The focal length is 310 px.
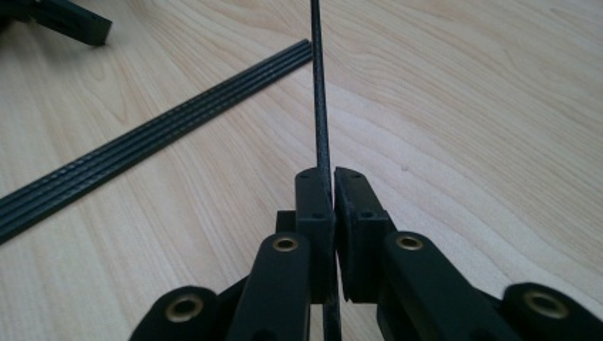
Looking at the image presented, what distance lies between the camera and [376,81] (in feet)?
0.653

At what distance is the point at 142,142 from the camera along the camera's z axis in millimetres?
179

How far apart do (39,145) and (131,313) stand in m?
0.126

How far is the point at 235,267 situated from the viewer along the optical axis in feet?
0.472

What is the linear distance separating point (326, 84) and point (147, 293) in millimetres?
154

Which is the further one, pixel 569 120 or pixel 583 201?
pixel 569 120

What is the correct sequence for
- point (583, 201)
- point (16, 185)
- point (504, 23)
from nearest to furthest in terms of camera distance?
1. point (583, 201)
2. point (16, 185)
3. point (504, 23)

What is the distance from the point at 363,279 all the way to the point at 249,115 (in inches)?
5.42

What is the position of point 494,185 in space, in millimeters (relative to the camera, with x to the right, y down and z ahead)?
(99, 8, 158)

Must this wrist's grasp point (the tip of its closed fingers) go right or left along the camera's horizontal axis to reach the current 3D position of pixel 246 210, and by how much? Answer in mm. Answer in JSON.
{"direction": "left", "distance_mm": 37}

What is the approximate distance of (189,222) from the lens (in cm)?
15.7

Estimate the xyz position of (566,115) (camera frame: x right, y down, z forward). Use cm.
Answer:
(15.4, -3.2, 17.7)

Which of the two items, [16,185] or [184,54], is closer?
[16,185]

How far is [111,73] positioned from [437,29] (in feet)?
0.770

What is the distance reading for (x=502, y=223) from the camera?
0.148 meters

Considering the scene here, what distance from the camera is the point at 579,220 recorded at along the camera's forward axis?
5.76 inches

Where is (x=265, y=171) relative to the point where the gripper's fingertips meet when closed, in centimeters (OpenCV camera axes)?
(-2.8, -0.6, 5.7)

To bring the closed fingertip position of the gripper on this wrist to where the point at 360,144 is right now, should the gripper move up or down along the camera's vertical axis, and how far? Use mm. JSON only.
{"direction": "up", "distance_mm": 21}

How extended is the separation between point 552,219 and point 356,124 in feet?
0.353

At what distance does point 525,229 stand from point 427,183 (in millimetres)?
48

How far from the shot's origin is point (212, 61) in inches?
8.55

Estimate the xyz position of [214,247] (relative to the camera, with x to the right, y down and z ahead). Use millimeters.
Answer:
(-42, 38, 149)

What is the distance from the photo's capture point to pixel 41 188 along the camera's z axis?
167 mm

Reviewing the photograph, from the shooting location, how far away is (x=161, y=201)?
0.164 meters

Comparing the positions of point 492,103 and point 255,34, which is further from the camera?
point 255,34

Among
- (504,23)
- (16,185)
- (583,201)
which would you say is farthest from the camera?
(504,23)

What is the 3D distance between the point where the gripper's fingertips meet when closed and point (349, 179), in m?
0.015
